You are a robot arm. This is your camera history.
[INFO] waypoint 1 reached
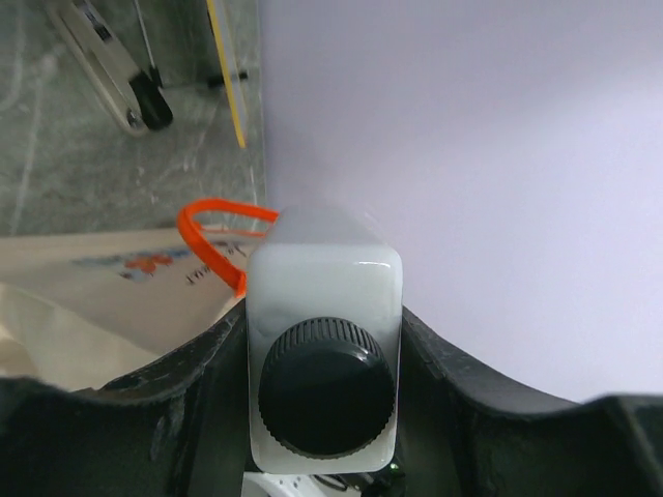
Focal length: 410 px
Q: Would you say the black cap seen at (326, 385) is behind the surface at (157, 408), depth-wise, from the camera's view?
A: Yes.
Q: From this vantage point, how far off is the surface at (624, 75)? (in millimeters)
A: 534 mm.
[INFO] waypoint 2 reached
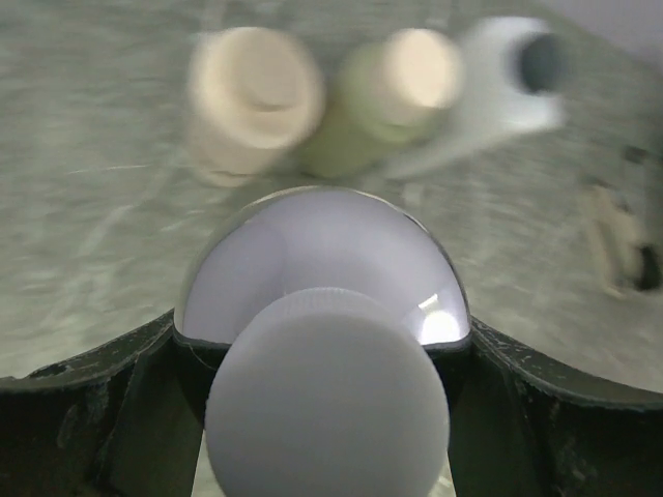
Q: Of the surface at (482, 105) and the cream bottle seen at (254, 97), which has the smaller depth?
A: The cream bottle seen at (254, 97).
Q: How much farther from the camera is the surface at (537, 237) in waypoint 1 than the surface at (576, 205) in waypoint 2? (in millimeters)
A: 119 mm.
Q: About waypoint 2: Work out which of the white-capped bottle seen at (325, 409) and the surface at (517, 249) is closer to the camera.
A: The white-capped bottle seen at (325, 409).
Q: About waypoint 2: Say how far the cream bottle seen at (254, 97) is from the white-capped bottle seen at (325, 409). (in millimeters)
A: 169 mm.
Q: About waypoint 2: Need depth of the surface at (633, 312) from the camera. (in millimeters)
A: 547 mm.
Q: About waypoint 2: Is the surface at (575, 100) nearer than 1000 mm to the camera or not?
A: Yes.
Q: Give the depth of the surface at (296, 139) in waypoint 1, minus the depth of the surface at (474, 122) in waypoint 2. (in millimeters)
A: 490 mm.
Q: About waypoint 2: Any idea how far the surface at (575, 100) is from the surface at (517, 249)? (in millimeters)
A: 223 mm.
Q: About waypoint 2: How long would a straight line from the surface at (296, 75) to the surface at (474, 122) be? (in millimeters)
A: 135 mm.
